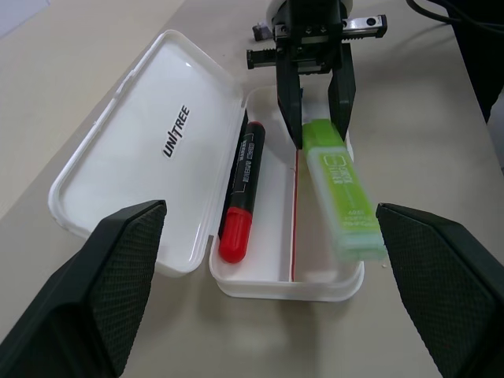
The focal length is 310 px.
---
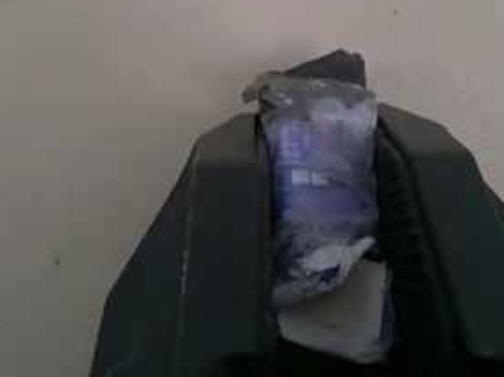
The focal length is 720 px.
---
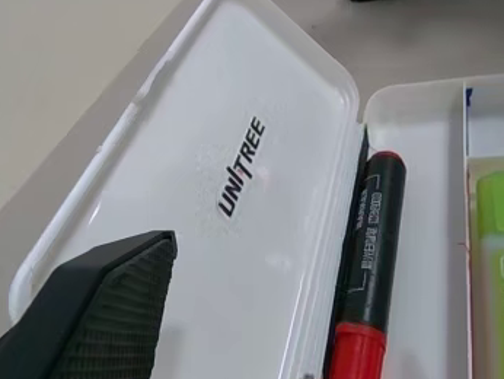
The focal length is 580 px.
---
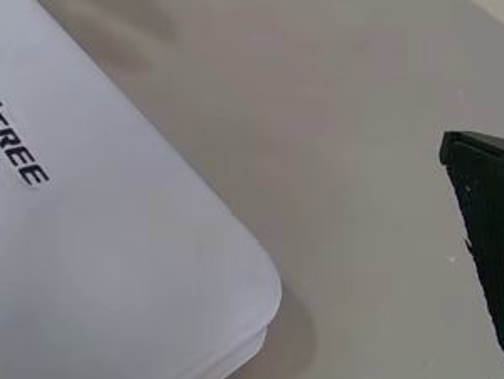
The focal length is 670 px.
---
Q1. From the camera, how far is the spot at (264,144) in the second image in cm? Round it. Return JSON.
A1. {"answer_cm": 9}

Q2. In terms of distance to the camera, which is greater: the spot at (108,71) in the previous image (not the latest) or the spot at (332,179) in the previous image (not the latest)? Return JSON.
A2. {"answer": "spot at (108,71) in the previous image (not the latest)"}

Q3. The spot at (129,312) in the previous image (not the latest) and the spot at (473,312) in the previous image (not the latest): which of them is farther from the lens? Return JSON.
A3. {"answer": "spot at (473,312) in the previous image (not the latest)"}

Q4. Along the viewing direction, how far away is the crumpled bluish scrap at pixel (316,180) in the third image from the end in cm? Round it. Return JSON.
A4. {"answer_cm": 8}

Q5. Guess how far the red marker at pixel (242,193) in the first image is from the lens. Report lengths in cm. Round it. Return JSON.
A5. {"answer_cm": 22}

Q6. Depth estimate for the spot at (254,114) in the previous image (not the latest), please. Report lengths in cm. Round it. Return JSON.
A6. {"answer_cm": 23}

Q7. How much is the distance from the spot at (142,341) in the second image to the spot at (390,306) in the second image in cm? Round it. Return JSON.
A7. {"answer_cm": 3}

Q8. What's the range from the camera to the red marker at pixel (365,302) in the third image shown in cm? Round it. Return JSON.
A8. {"answer_cm": 20}

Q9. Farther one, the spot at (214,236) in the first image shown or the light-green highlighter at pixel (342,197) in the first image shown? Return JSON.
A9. {"answer": "spot at (214,236) in the first image shown"}

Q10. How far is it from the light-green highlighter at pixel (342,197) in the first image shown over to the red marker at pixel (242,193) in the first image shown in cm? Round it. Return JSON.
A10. {"answer_cm": 8}

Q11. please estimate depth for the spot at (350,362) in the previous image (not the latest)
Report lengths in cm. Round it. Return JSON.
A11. {"answer_cm": 19}

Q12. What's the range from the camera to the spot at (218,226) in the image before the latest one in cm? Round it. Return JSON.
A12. {"answer_cm": 19}

